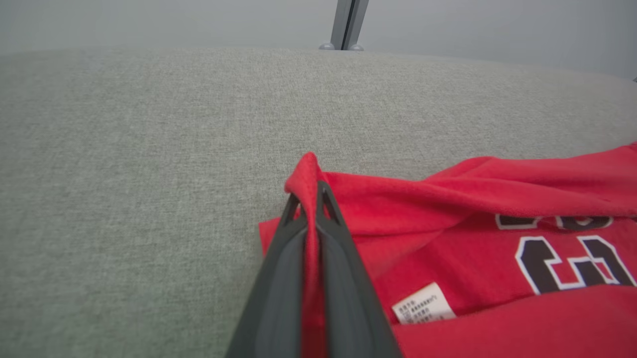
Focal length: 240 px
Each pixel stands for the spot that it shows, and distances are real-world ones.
The segment joining pixel (505, 33) and pixel (199, 89) has a length of 0.724 meters.
In this image, the depth of pixel (505, 33) is roughly 0.576 meters.
Of pixel (355, 48) and pixel (308, 212), the one with the larger depth is pixel (355, 48).
